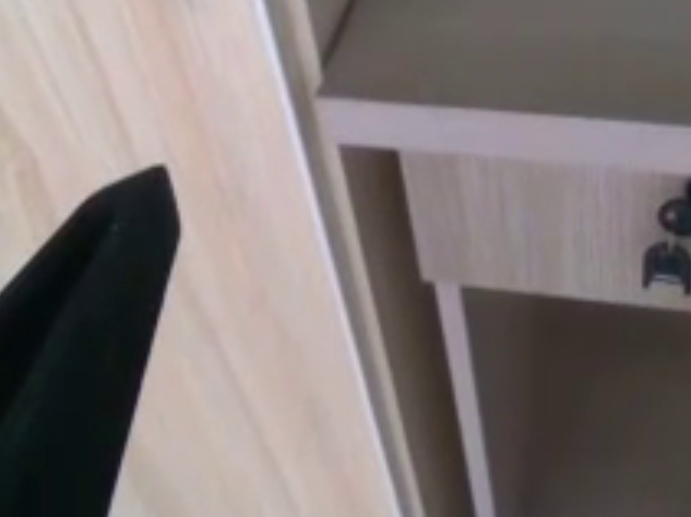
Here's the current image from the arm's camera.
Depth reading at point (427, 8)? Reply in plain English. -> Roughly 503 millimeters.
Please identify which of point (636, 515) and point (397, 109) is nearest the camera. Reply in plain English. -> Point (397, 109).
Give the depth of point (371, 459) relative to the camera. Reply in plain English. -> Roughly 723 millimeters from the viewpoint.
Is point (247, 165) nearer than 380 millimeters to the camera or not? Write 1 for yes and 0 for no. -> 0
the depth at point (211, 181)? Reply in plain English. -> That's 536 millimeters.
